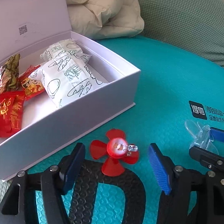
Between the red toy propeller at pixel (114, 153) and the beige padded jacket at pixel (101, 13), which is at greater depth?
beige padded jacket
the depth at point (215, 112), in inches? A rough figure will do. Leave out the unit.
7
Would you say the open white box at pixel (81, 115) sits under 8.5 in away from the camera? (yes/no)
Yes.
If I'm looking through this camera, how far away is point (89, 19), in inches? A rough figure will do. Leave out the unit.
9
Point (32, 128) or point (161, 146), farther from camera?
point (161, 146)
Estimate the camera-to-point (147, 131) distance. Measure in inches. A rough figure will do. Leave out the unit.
6
